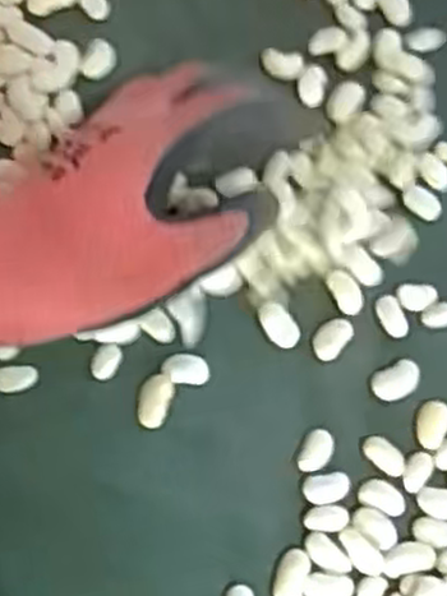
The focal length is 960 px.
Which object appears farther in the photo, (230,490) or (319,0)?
(319,0)

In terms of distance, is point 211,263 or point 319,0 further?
point 319,0

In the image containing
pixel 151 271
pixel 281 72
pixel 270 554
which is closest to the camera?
pixel 151 271

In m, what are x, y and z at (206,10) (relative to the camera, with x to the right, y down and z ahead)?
(-0.008, -0.145, 0.495)

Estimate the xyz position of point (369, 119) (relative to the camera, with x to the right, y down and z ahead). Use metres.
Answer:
(0.071, -0.087, 0.469)

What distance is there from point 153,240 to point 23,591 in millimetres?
174

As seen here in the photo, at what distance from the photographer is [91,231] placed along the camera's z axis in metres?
0.353

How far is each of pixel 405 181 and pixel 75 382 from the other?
0.183 m

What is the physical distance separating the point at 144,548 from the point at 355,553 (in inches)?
3.70

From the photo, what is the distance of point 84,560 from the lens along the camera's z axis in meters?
0.428

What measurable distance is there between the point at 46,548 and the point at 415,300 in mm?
203

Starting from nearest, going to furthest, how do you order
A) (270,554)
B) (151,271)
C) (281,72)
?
(151,271)
(270,554)
(281,72)

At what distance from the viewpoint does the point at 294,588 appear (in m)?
0.419

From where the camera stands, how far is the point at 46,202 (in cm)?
35.6

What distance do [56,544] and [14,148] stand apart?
0.620ft

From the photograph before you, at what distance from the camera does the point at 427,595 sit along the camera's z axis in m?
0.413

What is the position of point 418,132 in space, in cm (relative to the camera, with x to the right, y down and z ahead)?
(9.5, -8.1, 47.1)

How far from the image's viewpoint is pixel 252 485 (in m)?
0.433

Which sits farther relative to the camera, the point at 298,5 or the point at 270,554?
the point at 298,5

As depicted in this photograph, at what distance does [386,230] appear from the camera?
0.457 m

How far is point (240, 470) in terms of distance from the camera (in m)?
0.435

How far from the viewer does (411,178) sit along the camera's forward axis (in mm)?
465

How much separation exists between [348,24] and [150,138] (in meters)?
0.171
